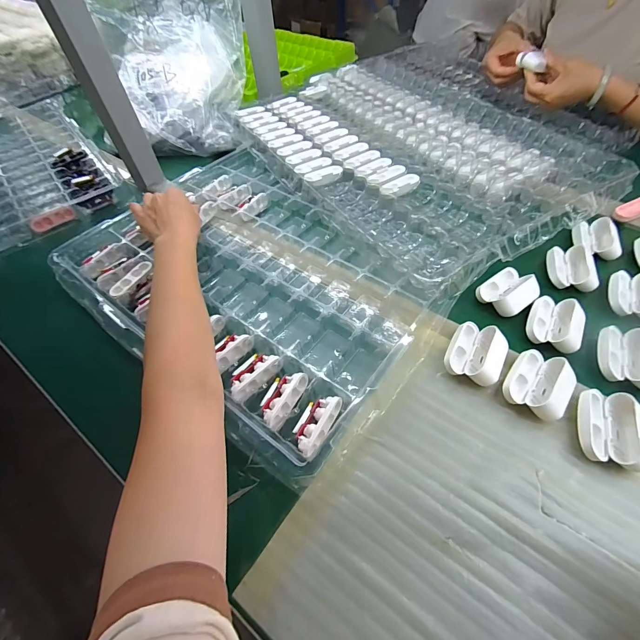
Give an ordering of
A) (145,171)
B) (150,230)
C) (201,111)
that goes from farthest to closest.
(201,111) → (145,171) → (150,230)

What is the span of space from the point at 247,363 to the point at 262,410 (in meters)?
0.057

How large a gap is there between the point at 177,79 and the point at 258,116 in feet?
0.528

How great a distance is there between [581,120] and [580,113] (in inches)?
2.05

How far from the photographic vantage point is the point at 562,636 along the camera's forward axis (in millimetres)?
232

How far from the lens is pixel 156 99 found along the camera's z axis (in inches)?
25.22

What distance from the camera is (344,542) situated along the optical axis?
27.0 centimetres

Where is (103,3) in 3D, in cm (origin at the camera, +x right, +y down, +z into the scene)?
(-40.3, -59.0, 62.0)

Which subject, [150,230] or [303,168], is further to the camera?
[303,168]

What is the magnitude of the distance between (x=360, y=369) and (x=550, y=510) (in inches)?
7.92

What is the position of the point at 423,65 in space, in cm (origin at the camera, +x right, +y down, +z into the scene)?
(26.0, -63.7, 83.4)

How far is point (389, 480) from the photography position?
29.4 centimetres

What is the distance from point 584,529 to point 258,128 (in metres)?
0.698

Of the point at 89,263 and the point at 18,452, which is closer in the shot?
the point at 89,263

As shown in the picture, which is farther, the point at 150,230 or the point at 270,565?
the point at 150,230

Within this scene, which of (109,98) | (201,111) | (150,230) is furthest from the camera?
(201,111)

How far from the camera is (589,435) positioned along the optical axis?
29.3cm

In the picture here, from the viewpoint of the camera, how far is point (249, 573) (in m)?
0.264

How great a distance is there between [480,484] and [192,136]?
710mm

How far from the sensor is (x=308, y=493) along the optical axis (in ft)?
0.960

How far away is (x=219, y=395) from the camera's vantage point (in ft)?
0.929

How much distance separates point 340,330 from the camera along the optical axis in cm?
39.7

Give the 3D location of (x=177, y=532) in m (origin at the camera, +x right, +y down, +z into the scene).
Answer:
(-0.084, 0.125, 0.196)
